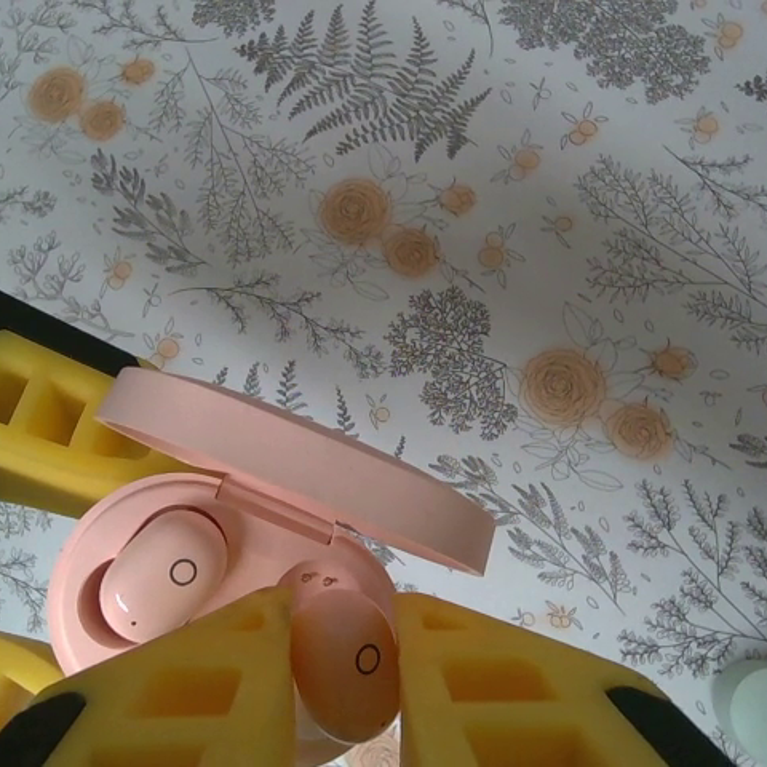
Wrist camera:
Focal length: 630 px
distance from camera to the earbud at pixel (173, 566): 9.3 cm
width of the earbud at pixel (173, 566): 1.5 cm
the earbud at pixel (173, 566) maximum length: 2.1 cm
